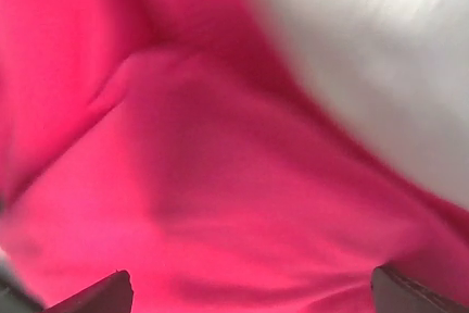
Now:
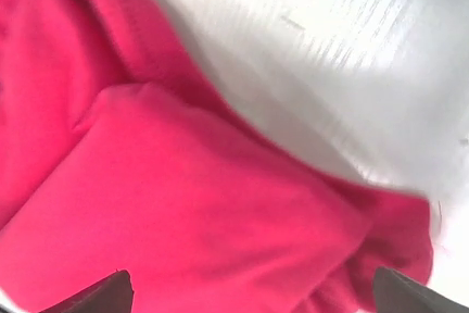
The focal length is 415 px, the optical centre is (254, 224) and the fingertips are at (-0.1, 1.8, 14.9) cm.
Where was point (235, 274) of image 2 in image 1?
[292, 297]
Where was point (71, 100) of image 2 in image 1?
[85, 60]
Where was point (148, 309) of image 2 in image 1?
out of view
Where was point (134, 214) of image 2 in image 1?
[165, 215]
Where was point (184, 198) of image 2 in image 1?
[232, 206]
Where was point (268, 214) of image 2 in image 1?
[346, 238]
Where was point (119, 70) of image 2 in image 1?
[150, 26]
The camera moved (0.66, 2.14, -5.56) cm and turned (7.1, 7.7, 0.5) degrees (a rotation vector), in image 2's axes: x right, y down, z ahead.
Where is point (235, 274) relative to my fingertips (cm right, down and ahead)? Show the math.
In image 1: (292, 297)
Lens distortion: small
Corrected for the turn = (292, 297) rotated by (-7.1, -7.7, -0.5) degrees = (237, 351)
Parallax in y = 351 - 274 = 77 px
Pixels from centre = 351 - 224 = 127 px
Depth = (focal length × move down - pixels from centre × move ahead) / parallax = (415 × 2.14 - 127 × (-5.56)) / 77 = (888.1 - (-706.12)) / 77 = 1594.22 / 77 = 20.7 cm
Right of the camera = (x - centre x) × depth / focal length = (235 - 254) × 20.7 / 415 = -0.9 cm
Down from the camera = (y - centre y) × depth / focal length = (274 - 224) × 20.7 / 415 = 2.5 cm
Offset = (right, down, depth) - fingertips = (-0.9, 2.5, 20.7) - (-0.1, 1.8, 14.9) = (-0.8, 0.7, 5.8) cm
Between the fingers? no
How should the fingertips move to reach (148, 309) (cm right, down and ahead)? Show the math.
In image 1: out of view, so can't triangulate
Estimated depth ≈ 22.6 cm
Right of the camera = (x - centre x) × depth / focal length = (148 - 254) × 22.6 / 415 = -5.8 cm
Down from the camera = (y - centre y) × depth / focal length = (309 - 224) × 22.6 / 415 = 4.6 cm
Offset = (right, down, depth) - fingertips = (-5.8, 4.6, 22.6) - (-0.1, 1.8, 14.9) = (-5.7, 2.8, 7.7) cm
Between the fingers? no
